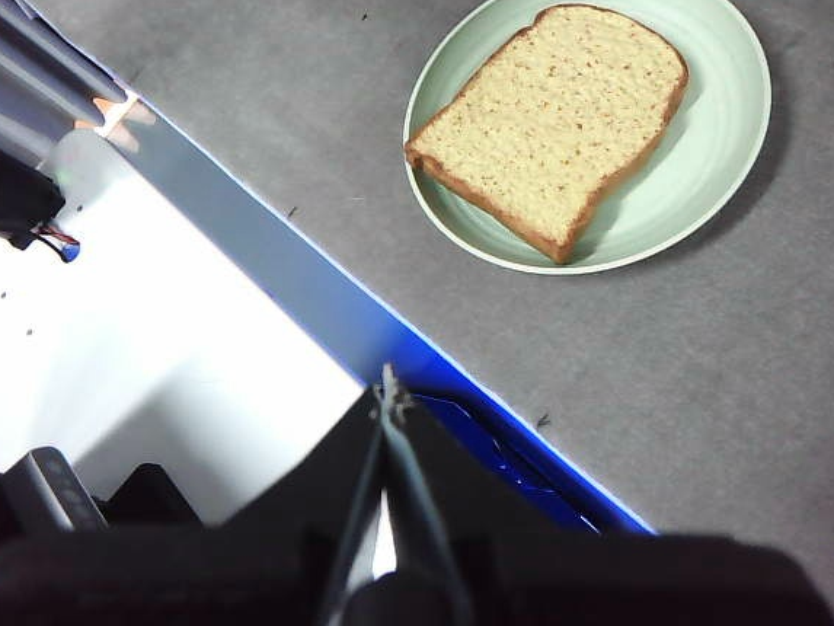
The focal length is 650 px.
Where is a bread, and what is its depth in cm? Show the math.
Location: (571, 105)
Edge pixels: (482, 207), (631, 19)
Apparent size = sqrt((631 - 482)^2 + (207 - 19)^2) = 240 px
Physical size: about 14.0 cm
Depth = focal length * physical size / apparent size = 650 * 14.0 / 240 = 37.9 cm
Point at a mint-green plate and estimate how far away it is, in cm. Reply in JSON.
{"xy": [703, 159], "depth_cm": 35.3}
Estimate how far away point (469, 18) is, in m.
0.415
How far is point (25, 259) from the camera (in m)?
0.527
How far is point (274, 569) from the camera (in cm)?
5.4
